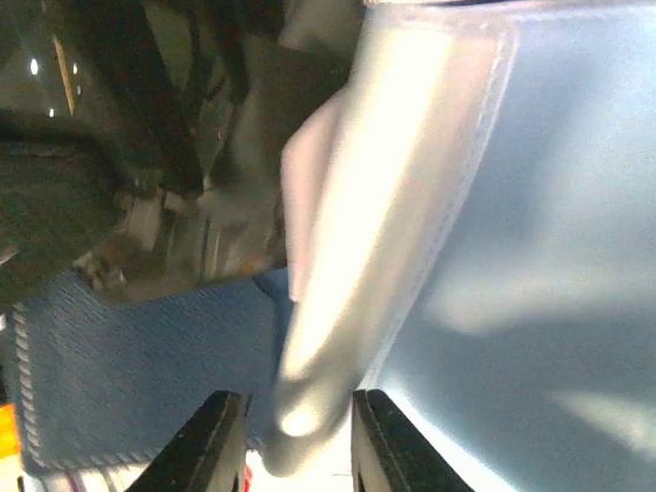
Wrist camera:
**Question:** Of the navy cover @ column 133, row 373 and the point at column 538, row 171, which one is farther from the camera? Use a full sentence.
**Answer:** In this photo, of the point at column 538, row 171 and the navy cover @ column 133, row 373, the more distant one is the navy cover @ column 133, row 373.

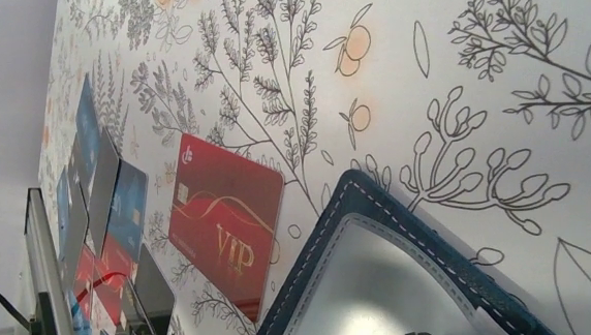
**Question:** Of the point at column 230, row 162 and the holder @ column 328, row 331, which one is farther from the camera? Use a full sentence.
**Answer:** In this photo, of the holder @ column 328, row 331 and the point at column 230, row 162, the more distant one is the point at column 230, row 162.

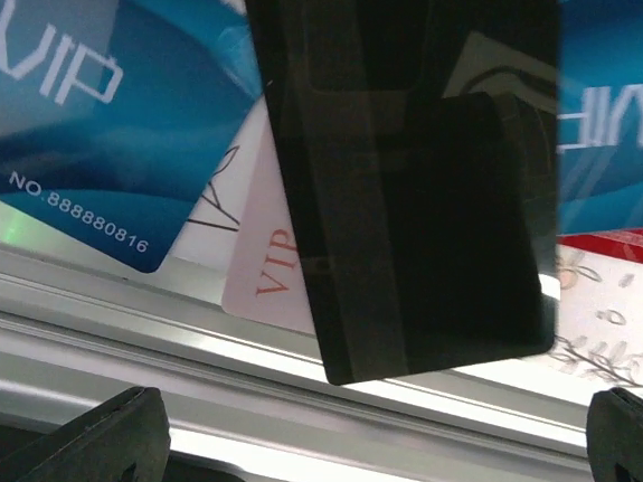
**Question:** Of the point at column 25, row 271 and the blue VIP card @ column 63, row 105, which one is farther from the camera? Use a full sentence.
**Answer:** In this photo, of the blue VIP card @ column 63, row 105 and the point at column 25, row 271, the more distant one is the point at column 25, row 271.

